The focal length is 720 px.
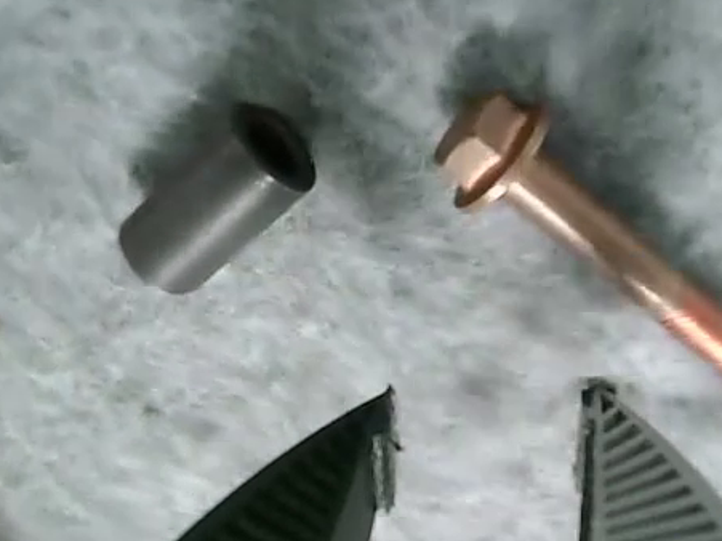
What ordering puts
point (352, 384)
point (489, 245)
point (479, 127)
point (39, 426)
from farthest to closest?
point (39, 426) > point (352, 384) > point (489, 245) > point (479, 127)

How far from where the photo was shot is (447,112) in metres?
0.137

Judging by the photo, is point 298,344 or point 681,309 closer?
point 681,309

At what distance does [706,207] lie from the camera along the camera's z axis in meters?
0.136

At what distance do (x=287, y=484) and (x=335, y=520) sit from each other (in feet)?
0.036

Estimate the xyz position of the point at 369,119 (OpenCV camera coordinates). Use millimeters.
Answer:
(2, -29, 140)

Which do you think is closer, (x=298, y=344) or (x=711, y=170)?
(x=711, y=170)

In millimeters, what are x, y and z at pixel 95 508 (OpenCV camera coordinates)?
(-73, 66, 203)

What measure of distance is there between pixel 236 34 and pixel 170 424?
0.098 metres

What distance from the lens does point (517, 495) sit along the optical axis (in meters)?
0.176

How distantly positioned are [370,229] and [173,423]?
7.6 centimetres

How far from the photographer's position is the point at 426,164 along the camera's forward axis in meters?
0.142

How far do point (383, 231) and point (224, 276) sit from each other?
3.8 centimetres

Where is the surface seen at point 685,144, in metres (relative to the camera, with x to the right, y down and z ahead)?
(0.060, -0.023, 0.132)

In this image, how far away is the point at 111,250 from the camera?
164mm

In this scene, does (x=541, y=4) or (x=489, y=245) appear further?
(x=489, y=245)

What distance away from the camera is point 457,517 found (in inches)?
7.18

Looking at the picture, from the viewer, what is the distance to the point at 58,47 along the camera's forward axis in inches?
5.71

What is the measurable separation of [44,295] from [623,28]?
13.6 cm

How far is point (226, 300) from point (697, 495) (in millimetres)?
107

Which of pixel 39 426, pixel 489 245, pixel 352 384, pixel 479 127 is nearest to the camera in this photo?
pixel 479 127

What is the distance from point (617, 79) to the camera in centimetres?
12.9

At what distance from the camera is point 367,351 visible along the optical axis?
0.540ft
